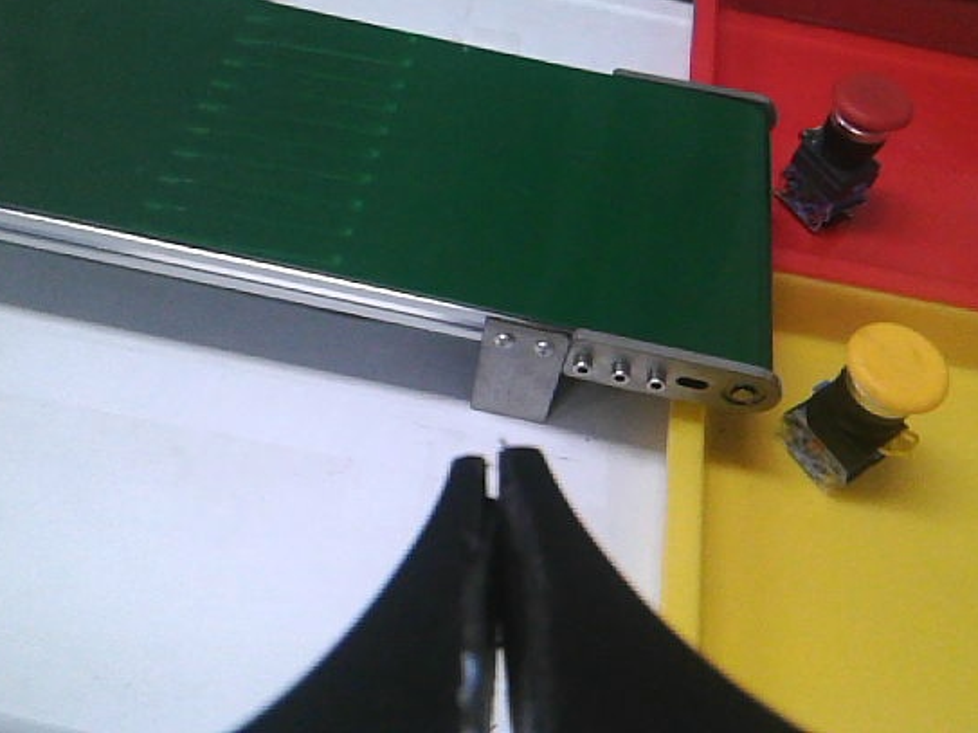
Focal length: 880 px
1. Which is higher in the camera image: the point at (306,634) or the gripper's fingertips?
The gripper's fingertips are higher in the camera image.
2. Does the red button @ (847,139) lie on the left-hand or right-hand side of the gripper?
Going by the photo, right.
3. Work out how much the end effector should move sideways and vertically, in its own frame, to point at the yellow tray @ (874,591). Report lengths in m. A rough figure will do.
Shift 0.15 meters to the right and 0.17 meters down.
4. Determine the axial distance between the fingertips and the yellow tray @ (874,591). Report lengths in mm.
Roughly 192 millimeters ahead of the tips.
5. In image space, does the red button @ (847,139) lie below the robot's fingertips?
No.
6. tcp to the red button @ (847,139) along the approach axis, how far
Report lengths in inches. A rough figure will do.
Approx. 13 inches.
